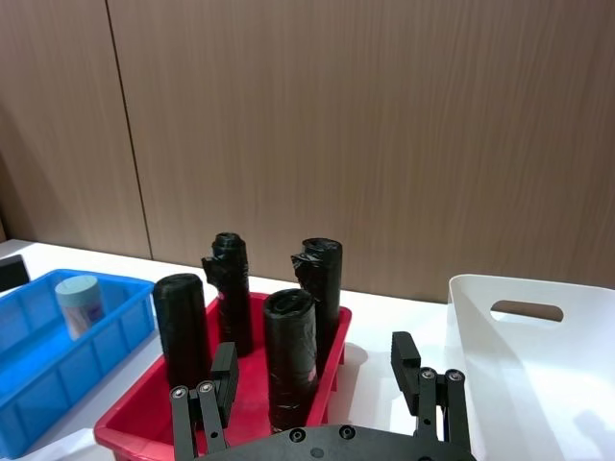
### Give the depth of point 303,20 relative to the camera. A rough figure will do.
20 inches from the camera.

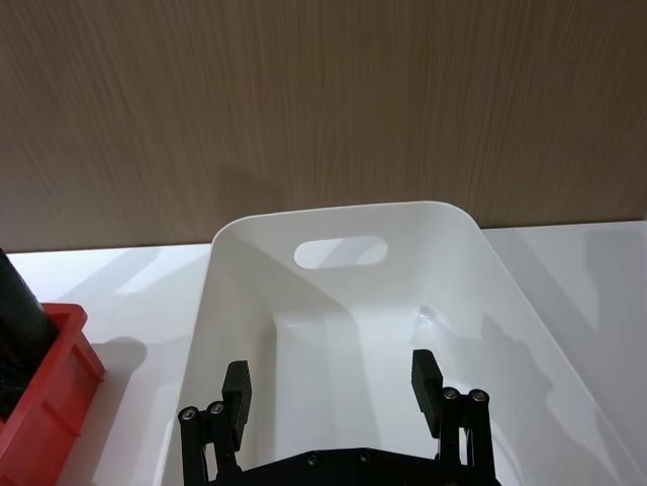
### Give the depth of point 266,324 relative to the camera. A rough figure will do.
14 inches from the camera.

